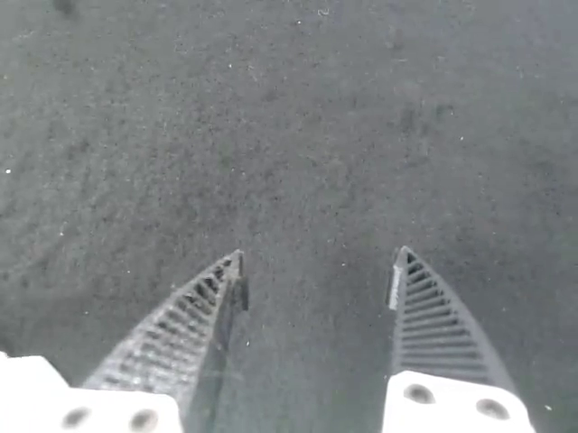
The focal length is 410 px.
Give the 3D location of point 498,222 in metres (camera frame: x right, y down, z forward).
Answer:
(0.094, 0.005, 0.180)

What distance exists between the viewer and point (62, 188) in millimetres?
199

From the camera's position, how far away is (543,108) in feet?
0.650

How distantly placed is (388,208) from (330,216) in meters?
0.027

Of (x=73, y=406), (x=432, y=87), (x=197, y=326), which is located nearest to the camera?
(x=73, y=406)

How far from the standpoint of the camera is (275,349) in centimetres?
16.7

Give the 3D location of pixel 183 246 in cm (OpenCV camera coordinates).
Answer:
(-4.5, 1.6, 18.5)

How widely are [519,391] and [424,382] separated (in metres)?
0.107

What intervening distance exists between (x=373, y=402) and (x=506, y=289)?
72mm

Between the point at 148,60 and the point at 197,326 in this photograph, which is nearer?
the point at 197,326

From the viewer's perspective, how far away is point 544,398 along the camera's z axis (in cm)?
15.5

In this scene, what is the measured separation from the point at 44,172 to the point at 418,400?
19.7 cm

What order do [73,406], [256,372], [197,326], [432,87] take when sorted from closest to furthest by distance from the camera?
[73,406]
[197,326]
[256,372]
[432,87]

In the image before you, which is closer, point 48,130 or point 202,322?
point 202,322

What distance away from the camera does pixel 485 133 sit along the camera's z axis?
0.195 meters

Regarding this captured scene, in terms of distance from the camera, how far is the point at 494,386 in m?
0.081

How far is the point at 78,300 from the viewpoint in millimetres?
180

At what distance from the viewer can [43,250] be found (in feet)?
0.620

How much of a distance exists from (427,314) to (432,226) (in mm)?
87

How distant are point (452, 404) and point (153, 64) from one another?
21.0cm

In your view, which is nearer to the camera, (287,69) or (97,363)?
(97,363)

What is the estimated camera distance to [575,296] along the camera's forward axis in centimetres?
16.7

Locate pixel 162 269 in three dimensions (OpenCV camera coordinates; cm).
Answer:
(-5.4, 2.6, 18.2)
